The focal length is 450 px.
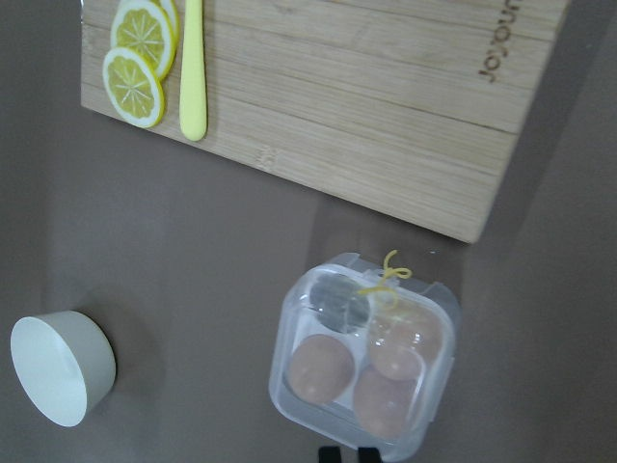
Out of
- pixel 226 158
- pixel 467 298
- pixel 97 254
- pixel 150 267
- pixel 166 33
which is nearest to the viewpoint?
pixel 467 298

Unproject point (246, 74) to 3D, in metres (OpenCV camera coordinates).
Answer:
(-0.042, -0.102, 0.292)

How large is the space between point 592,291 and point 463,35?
0.506ft

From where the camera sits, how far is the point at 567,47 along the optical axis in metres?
0.221

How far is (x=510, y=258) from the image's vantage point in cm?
25.9

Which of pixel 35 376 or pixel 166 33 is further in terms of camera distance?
pixel 35 376

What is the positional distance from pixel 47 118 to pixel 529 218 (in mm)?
421

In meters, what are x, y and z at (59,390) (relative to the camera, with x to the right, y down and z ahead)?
(-0.272, 0.174, 0.482)

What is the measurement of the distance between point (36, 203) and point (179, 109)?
9.82 inches

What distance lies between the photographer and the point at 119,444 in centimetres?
50.1

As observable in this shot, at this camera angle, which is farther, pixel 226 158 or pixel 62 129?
pixel 62 129

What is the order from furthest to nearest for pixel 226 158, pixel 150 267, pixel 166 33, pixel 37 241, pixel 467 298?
pixel 37 241, pixel 150 267, pixel 226 158, pixel 166 33, pixel 467 298

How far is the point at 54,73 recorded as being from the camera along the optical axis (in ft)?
1.318

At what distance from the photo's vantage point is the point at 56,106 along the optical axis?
412mm

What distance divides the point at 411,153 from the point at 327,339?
13.1 cm

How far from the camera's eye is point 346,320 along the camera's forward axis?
0.288 m

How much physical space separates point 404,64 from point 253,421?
12.39 inches

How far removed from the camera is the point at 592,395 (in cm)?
25.6

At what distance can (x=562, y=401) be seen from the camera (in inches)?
10.43

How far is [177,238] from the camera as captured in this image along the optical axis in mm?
380

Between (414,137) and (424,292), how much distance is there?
9.1 centimetres

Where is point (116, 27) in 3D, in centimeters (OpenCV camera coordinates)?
(-14.0, -14.7, 32.2)

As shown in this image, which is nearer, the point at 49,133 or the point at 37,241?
the point at 49,133
